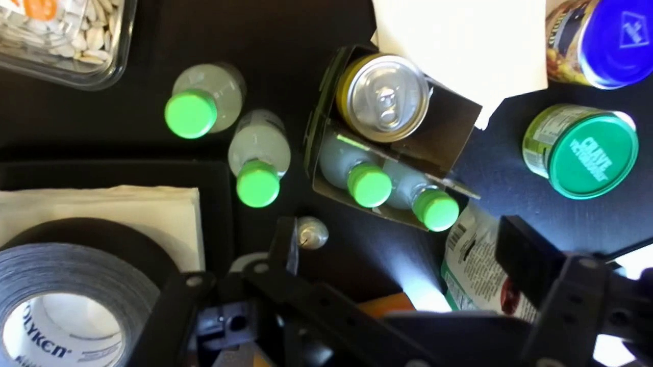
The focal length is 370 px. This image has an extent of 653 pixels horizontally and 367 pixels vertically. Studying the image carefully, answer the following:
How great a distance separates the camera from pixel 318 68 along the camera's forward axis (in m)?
0.37

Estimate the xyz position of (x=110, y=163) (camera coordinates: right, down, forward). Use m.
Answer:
(-0.195, -0.020, 0.333)

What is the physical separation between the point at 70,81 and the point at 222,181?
138mm

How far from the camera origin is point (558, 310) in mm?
88

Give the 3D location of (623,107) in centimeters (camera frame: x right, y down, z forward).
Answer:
(34.5, -9.2, 43.9)

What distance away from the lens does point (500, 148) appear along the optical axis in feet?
1.42

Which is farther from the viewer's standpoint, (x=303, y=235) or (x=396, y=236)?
(x=396, y=236)

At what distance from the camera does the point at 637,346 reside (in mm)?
113

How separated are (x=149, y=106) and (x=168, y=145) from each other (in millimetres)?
40

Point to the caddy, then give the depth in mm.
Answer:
[448,120], 308 mm

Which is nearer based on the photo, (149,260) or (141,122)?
(149,260)

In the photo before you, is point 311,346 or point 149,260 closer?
point 311,346

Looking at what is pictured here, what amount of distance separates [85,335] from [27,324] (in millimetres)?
47

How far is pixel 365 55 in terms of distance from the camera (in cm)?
26.5

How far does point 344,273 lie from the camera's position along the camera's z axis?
45.9 centimetres

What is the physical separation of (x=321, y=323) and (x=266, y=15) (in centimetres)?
32.9

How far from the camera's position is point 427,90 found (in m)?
0.25

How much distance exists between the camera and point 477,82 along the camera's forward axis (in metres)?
0.40
